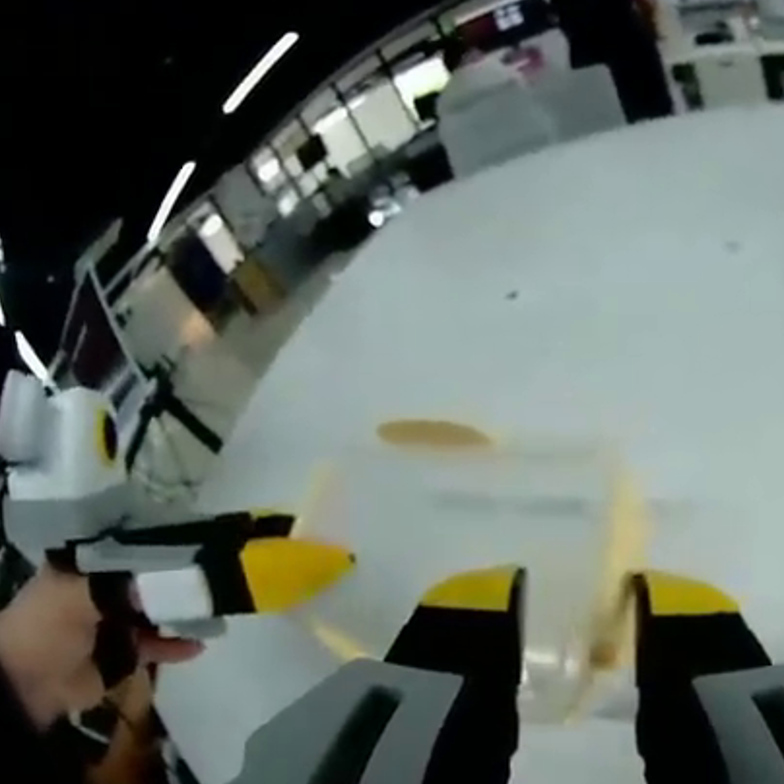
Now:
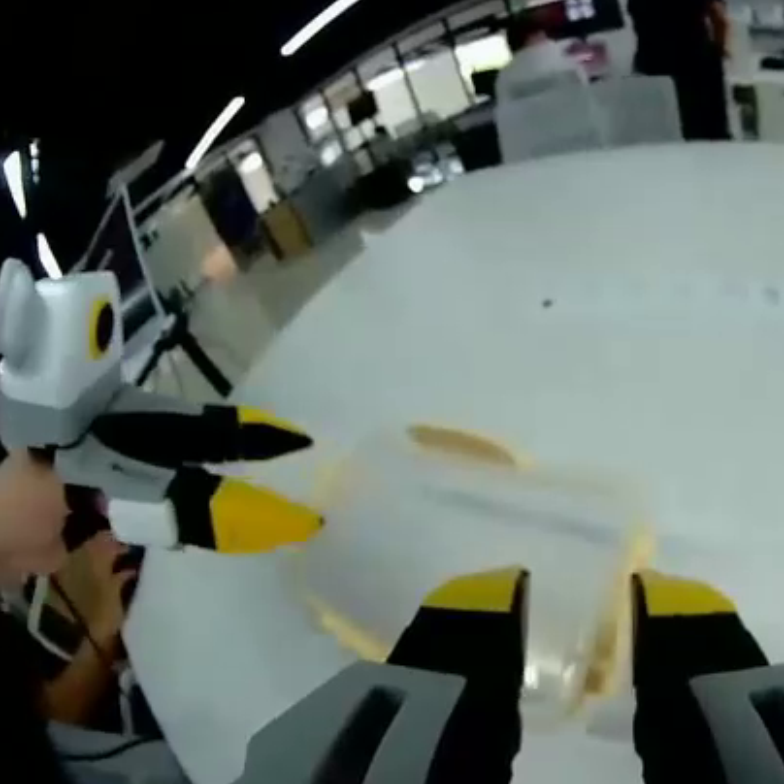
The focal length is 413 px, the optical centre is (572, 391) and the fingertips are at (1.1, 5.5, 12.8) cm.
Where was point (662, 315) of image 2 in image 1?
[627, 284]
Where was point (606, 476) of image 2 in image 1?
[588, 448]
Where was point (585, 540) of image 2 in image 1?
[575, 516]
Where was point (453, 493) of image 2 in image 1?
[437, 489]
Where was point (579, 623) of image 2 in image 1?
[577, 604]
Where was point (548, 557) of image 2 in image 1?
[541, 543]
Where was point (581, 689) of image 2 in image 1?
[587, 668]
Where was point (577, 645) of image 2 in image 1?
[577, 624]
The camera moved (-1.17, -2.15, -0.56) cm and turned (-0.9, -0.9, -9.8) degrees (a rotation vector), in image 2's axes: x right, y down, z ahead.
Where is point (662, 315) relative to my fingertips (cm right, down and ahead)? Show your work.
Same point in image 1: (627, 284)
Lens distortion: small
Corrected for the turn = (627, 284) rotated by (0.9, 0.9, 9.8) degrees = (652, 288)
Shift in y = 288 − 315 = -27 px
Pixels from centre = 288 − 391 = -103 px
Depth = (focal length × move down − pixels from centre × move ahead) ÷ shift = (413 × (-2.15) − (-103) × (-0.56)) ÷ (-27) = (-887.95 − 57.68) ÷ (-27) = -945.63 ÷ (-27) = 35.0 cm
Right of the camera ≈ 7.8 cm
Down from the camera ≈ -6.6 cm
Offset = (right, down, depth) − fingertips = (7.8, -6.6, 35.0) − (1.1, 5.5, 12.8) = (6.7, -12.1, 22.2) cm
Would the fingertips close on that exact spot? no
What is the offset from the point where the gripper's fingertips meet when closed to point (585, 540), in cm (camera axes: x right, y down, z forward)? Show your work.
Same point in image 1: (575, 516)
Lens distortion: too large to triangulate
Depth by eye ≈ 22.2 cm
Right of the camera ≈ 0.7 cm
Down from the camera ≈ 8.4 cm
Offset = (right, down, depth) − fingertips = (0.7, 8.4, 22.2) − (1.1, 5.5, 12.8) = (-0.4, 2.9, 9.4) cm
Would the fingertips close on that exact spot? no
